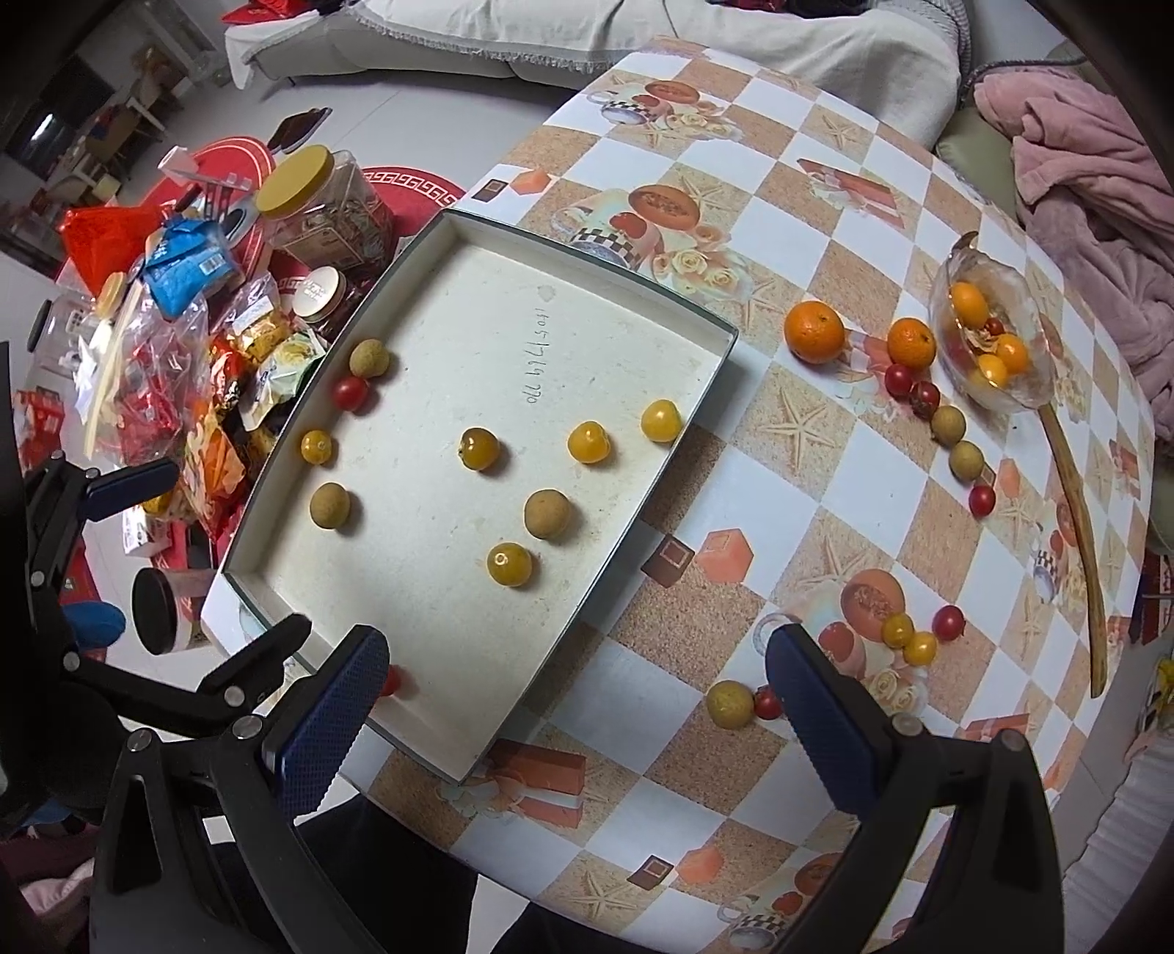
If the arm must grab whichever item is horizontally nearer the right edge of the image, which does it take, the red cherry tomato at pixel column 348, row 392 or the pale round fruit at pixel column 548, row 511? the pale round fruit
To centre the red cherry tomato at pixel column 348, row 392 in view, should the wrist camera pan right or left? left
